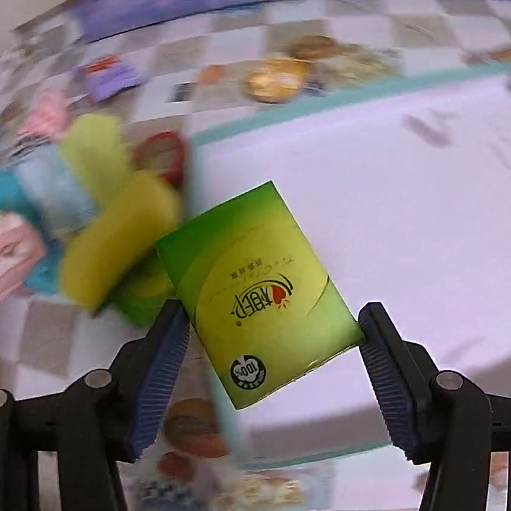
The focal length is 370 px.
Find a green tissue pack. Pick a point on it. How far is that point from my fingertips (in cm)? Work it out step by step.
Where the fingertips would meet: at (272, 311), depth ≈ 12.9 cm
Green tissue pack: at (267, 314), depth ≈ 10.6 cm
Ahead = object depth - fingertip depth = 10.6 - 12.9 = -2.3 cm
Right of the fingertips ≈ -0.1 cm
Down from the fingertips ≈ -0.6 cm
Total distance = √(ahead² + right² + down²) = √((-2.3)² + (-0.1)² + (-0.6)²) = 2.4 cm
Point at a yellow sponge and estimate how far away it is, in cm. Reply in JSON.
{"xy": [143, 211], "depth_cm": 20.5}
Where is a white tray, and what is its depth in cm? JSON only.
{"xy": [448, 197], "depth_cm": 23.7}
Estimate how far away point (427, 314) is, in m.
0.205
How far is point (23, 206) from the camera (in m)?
0.228
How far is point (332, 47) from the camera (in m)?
0.332
